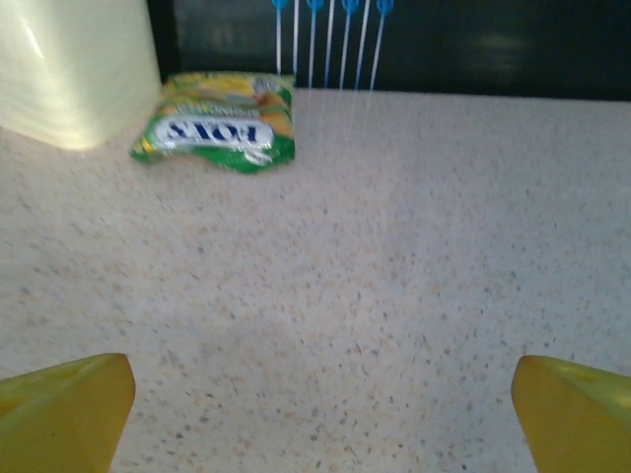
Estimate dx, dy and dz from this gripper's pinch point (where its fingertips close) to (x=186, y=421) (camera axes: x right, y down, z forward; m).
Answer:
(-0.062, 0.054, 0.088)

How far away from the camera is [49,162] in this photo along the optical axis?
312mm

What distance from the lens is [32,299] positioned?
0.22m

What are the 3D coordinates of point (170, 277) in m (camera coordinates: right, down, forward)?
(-0.091, 0.026, 0.239)

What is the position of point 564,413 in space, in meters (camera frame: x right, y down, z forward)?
(0.049, 0.035, 0.074)

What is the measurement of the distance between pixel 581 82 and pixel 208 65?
448 millimetres

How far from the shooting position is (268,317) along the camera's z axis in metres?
0.22

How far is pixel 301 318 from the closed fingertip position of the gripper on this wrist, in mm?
132

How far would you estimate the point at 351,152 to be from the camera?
0.35m

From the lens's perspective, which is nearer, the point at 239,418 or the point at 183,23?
the point at 239,418

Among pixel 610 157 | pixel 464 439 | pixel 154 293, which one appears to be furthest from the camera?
pixel 610 157

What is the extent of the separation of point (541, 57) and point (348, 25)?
0.763 ft

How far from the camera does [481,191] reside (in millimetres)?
321

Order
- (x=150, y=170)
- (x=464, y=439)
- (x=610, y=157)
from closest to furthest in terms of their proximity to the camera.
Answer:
(x=464, y=439)
(x=150, y=170)
(x=610, y=157)

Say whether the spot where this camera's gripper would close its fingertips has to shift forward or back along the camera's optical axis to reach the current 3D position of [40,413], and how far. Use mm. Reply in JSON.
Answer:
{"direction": "back", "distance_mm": 28}

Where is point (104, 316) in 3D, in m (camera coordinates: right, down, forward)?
(-0.120, 0.046, 0.217)

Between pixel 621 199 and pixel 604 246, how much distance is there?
7.4cm

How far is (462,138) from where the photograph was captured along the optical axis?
14.96 inches

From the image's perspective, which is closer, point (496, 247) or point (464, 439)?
point (464, 439)

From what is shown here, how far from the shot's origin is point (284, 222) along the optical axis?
0.919 ft

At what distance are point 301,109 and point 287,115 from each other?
0.162ft

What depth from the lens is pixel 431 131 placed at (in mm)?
385

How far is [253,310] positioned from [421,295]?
104mm

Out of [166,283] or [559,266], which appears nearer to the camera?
[166,283]

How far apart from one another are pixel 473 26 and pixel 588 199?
22.7cm

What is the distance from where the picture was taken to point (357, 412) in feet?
0.62

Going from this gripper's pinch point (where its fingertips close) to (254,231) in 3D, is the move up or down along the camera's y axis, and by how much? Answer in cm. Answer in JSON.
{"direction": "up", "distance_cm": 3.8}
